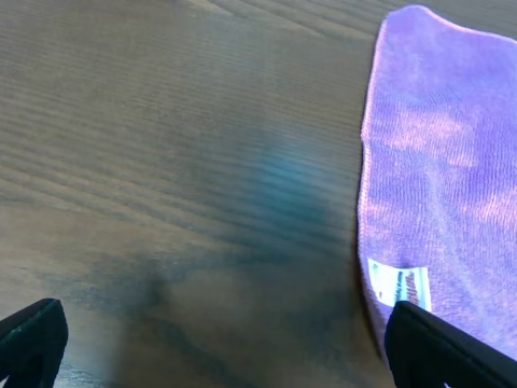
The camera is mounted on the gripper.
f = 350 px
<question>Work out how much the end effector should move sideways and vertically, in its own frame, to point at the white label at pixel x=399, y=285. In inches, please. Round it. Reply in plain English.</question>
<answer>In the tool frame, pointing the fingers straight at the white label at pixel x=399, y=285 calls for a shift of 4 inches right and 2 inches down.</answer>
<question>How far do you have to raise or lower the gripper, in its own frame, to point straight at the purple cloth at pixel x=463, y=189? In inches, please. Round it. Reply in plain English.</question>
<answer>The up/down move of the end effector in its own frame that lines it up with the purple cloth at pixel x=463, y=189 is 1 inch down.</answer>
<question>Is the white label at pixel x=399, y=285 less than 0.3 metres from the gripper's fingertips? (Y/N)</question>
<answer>Y</answer>
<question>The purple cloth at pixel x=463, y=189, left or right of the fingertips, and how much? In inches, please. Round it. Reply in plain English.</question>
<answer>The TCP must translate sideways to align with the purple cloth at pixel x=463, y=189, by 6 inches right.</answer>
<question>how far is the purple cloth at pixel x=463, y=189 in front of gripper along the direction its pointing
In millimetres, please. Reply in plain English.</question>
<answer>The approach depth from the fingertips to the purple cloth at pixel x=463, y=189 is about 131 millimetres.</answer>
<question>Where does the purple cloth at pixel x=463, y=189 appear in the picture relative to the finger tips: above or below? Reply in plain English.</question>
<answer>The purple cloth at pixel x=463, y=189 appears above the finger tips in the picture.</answer>
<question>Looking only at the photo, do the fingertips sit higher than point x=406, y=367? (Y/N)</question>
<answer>Y.</answer>
